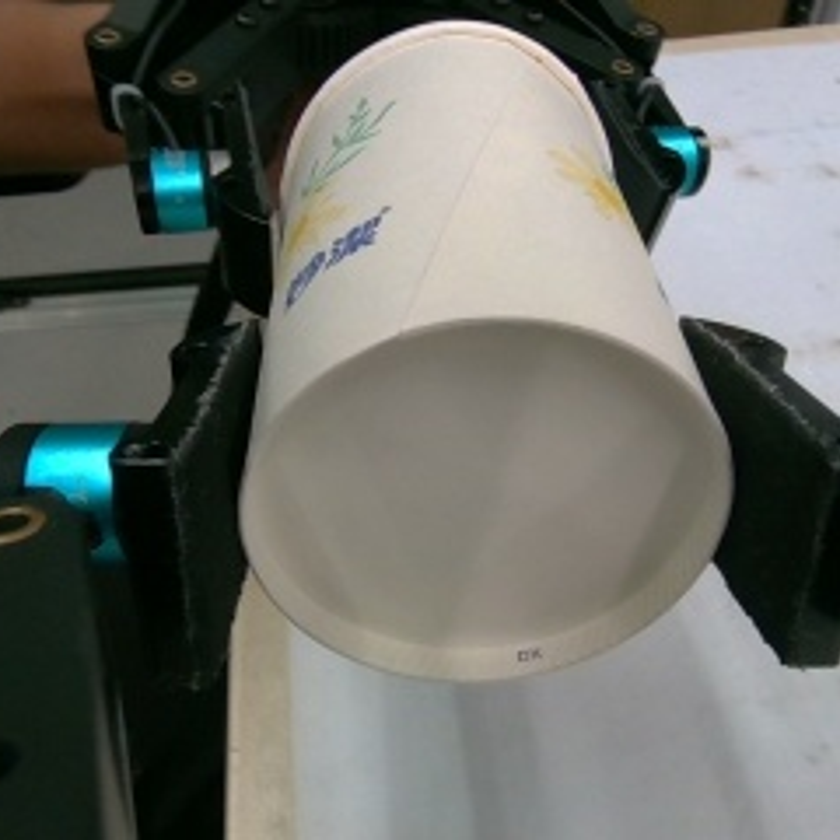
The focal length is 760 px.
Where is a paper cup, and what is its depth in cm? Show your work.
Position in the image: (484, 498)
Endpoints: (253, 441), (656, 280)
Size in pixels = √((656 − 253)² + (441 − 280)²) = 434 px
Actual size ≈ 4.9 cm
Depth = focal length × actual size / size in pixels = 760 × 4.9 / 434 = 8.6 cm
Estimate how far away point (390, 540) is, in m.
0.084
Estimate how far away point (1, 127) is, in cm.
30.7
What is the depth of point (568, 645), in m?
0.090
